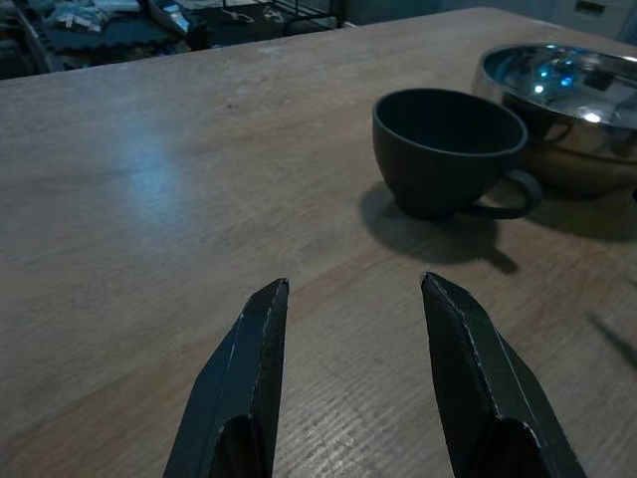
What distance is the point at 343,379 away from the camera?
7.10 inches

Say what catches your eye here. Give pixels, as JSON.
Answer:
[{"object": "cup", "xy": [448, 148]}]

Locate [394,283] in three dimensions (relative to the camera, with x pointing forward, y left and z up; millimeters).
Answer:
(225, -40, -25)

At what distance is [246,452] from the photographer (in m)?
0.066

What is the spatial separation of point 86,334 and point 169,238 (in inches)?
2.71

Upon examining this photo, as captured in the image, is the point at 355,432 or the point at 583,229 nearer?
the point at 355,432

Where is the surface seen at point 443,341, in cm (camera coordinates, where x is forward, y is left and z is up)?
(8.6, -2.6, -2.2)

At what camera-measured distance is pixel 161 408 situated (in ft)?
0.532

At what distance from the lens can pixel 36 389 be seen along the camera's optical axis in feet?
0.542

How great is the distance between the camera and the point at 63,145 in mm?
300

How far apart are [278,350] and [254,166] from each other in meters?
0.227

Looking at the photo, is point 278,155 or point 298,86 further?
point 298,86

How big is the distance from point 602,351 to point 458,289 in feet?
0.509

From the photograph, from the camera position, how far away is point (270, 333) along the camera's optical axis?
0.082m

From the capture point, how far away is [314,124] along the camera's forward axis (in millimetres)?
350

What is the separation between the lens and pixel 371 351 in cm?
19.1

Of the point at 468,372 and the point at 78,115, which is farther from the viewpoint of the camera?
the point at 78,115

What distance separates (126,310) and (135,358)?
2.9cm
